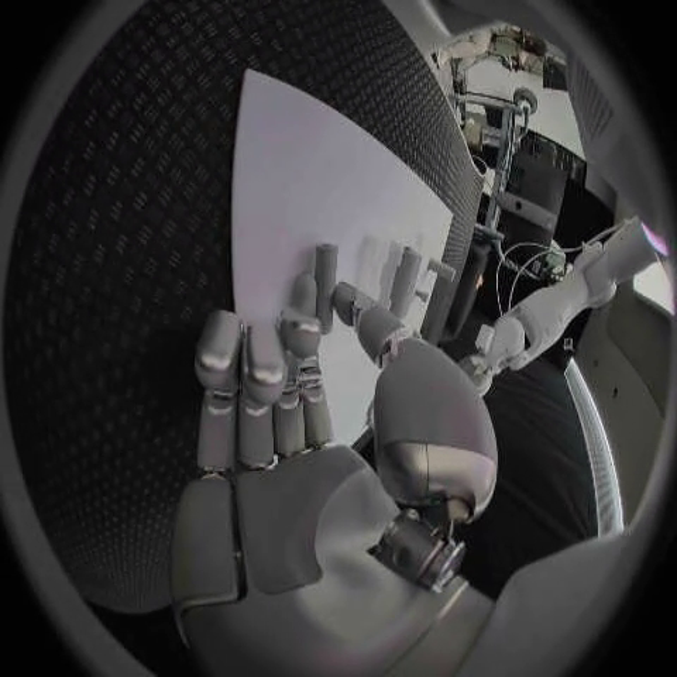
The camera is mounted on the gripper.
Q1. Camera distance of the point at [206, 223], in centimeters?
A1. 7.3

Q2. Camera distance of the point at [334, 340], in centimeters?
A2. 17.7

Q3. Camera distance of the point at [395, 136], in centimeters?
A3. 12.6

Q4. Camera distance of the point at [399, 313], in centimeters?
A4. 19.1

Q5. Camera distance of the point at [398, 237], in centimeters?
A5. 18.4

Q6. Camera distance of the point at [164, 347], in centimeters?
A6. 7.8

